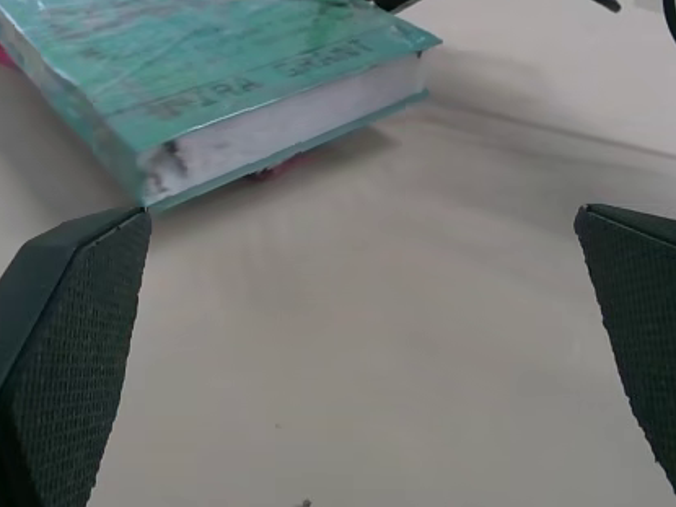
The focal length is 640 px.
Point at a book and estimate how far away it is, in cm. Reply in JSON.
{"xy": [201, 59], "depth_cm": 29.3}
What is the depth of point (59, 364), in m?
0.068
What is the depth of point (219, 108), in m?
0.261
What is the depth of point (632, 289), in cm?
8.7
